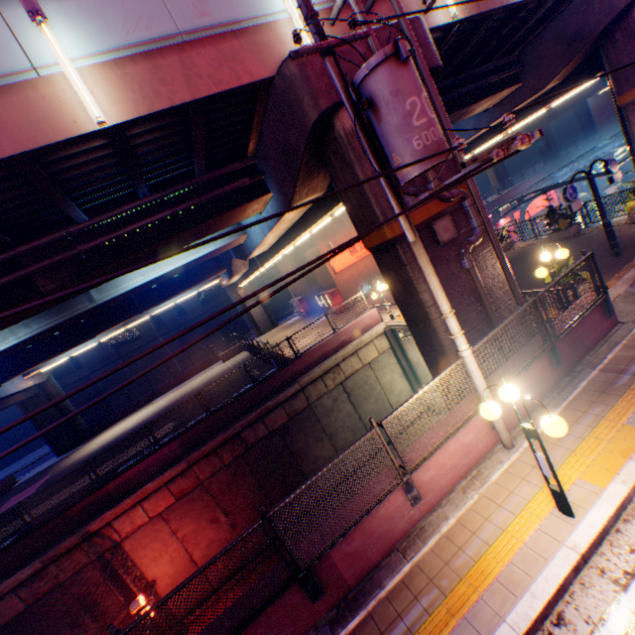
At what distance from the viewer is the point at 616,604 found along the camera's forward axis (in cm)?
393

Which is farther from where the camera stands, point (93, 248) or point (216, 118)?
point (93, 248)

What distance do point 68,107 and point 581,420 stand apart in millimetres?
11515

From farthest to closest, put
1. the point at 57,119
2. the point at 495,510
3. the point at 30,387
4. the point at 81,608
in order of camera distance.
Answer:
1. the point at 30,387
2. the point at 81,608
3. the point at 57,119
4. the point at 495,510

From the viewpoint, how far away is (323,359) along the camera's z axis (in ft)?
55.5

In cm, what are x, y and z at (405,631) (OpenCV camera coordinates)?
(126, 451, 456)

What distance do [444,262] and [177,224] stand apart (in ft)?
25.7

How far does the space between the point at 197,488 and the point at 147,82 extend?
15006mm

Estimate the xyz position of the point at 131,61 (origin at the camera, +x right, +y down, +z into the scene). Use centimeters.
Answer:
(-369, -509, 630)

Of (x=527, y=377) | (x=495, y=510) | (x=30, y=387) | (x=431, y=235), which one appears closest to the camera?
(x=495, y=510)

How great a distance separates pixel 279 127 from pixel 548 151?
223 feet

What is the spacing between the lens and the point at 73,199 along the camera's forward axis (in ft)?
26.8

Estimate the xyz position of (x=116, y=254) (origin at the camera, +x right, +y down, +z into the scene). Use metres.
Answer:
(-5.78, -1.81, 9.14)

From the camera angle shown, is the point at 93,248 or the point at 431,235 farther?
the point at 93,248

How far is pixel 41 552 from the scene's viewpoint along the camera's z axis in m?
12.5

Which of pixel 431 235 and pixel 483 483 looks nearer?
pixel 483 483

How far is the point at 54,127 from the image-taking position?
5.84m

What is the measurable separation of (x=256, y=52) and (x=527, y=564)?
1086 cm

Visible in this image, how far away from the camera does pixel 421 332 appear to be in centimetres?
885

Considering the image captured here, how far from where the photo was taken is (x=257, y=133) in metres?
9.27

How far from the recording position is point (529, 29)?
13836mm

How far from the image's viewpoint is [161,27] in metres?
6.47

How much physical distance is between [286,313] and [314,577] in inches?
1722
